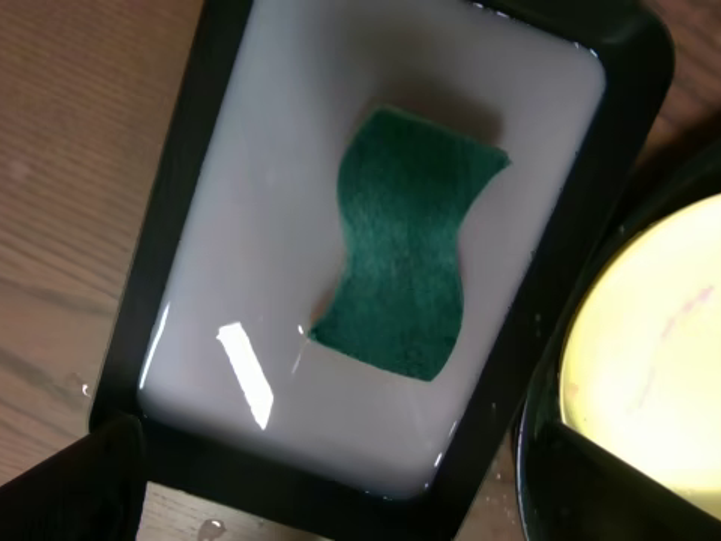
sideways and vertical correction to aim the gripper at the dark green cloth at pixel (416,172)?
1. right by 3.4 cm, up by 1.8 cm 2. left by 3.4 cm, up by 1.8 cm
Answer:
1
For the yellow plate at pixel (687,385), what's the left/right correction for the gripper?
1. right by 18.7 cm 2. left by 18.7 cm
Answer:
1
Tell me the along-axis distance from the gripper's tips to the yellow plate.
1. 13.6 cm 2. 8.2 cm
Answer:
1
fingertips to the dark green cloth, forward component along the tool axis only?
1. 25.8 cm 2. 7.5 cm 3. 13.9 cm 4. 4.1 cm
Answer:
3
